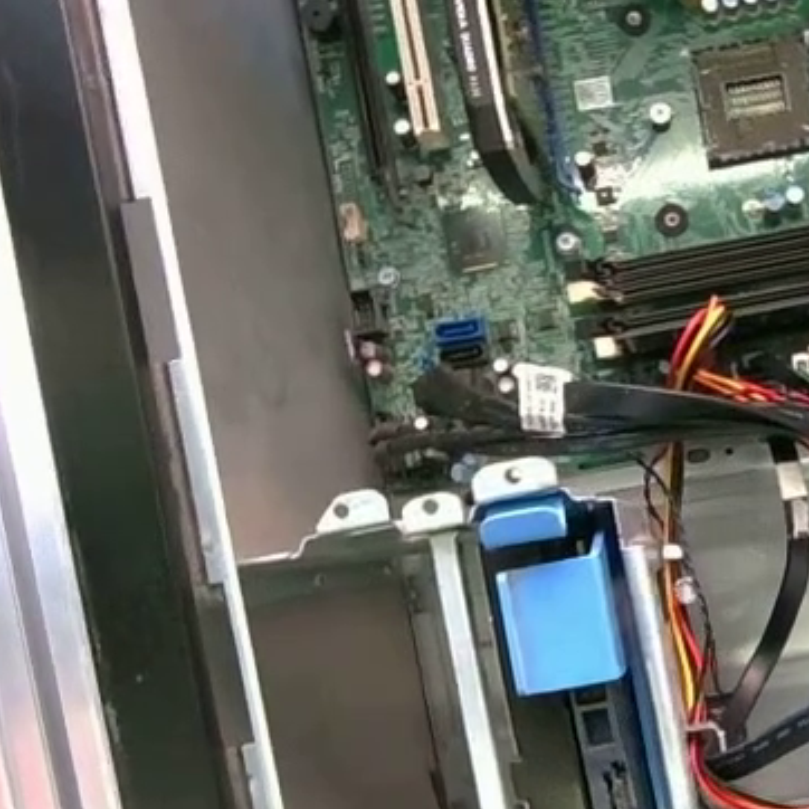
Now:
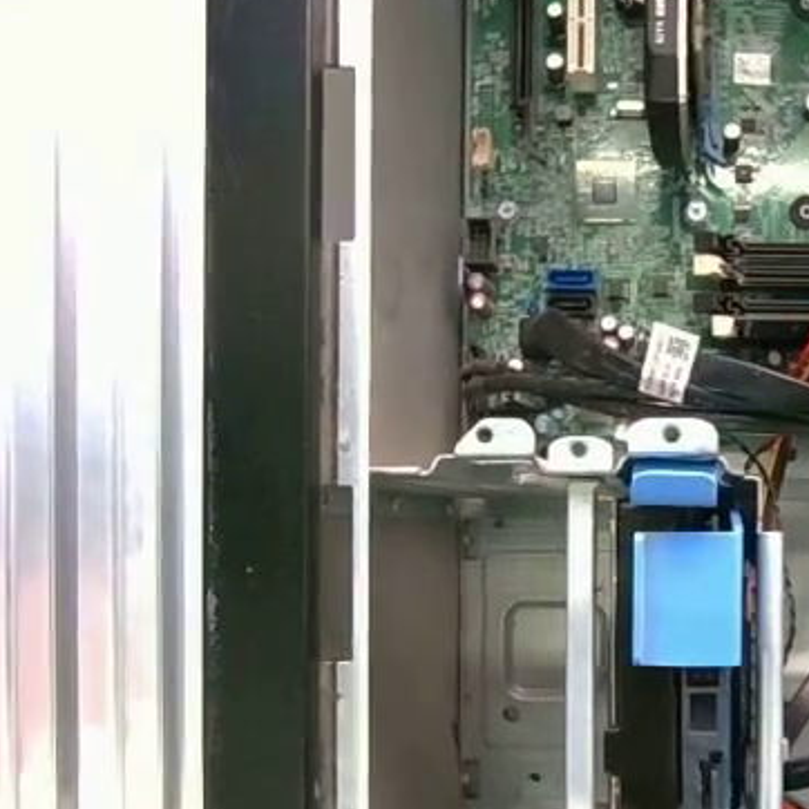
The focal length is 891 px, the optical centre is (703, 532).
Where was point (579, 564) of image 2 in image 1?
[454, 611]
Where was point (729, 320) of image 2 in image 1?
[610, 340]
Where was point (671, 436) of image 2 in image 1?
[514, 478]
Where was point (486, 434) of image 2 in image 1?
[342, 510]
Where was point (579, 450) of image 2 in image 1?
[431, 507]
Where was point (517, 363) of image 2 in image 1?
[422, 420]
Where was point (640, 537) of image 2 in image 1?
[502, 577]
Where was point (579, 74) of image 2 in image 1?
[427, 134]
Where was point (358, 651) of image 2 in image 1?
[258, 732]
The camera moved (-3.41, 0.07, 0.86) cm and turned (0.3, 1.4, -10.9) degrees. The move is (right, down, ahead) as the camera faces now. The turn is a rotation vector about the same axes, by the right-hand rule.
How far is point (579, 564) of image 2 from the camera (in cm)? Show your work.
In image 1: (454, 611)
Lens distortion: small
With the camera's turn undone = (454, 611) rotated by (-0.3, -1.4, 10.9) degrees = (419, 565)
Shift in x = 419 - 579 = -160 px
Pixels from centre = 419 - 703 = -284 px
Depth = (focal length * move right - pixels from centre * move ahead) / shift = (891 * (-3.41) - (-284) * 0.86) / (-160) = (-3038.31 - (-244.24)) / (-160) = -2794.07 / (-160) = 17.5 cm
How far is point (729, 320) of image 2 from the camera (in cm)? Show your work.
In image 1: (610, 340)
Lens distortion: small
With the camera's turn undone = (610, 340) rotated by (-0.3, -1.4, 10.9) degrees = (626, 328)
Shift in x = 626 - 729 = -103 px
Pixels from centre = 626 - 703 = -77 px
Depth = (focal length * move right - pixels from centre * move ahead) / shift = (891 * (-3.41) - (-77) * 0.86) / (-103) = (-3038.31 - (-66.22)) / (-103) = -2972.09 / (-103) = 28.9 cm
